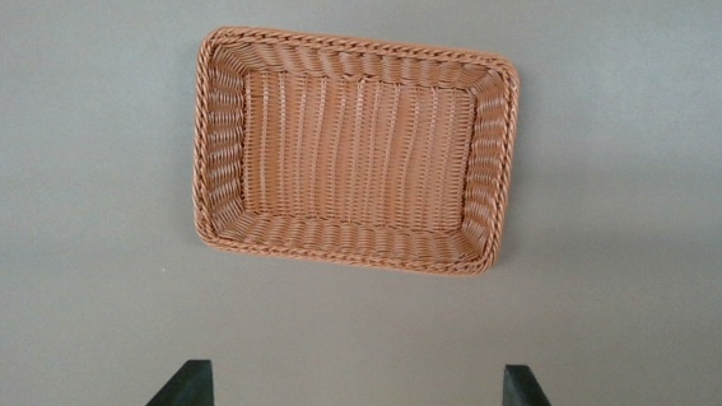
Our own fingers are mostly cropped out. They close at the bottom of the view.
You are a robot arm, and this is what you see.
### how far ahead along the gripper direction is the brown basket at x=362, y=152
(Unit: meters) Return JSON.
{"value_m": 0.438}

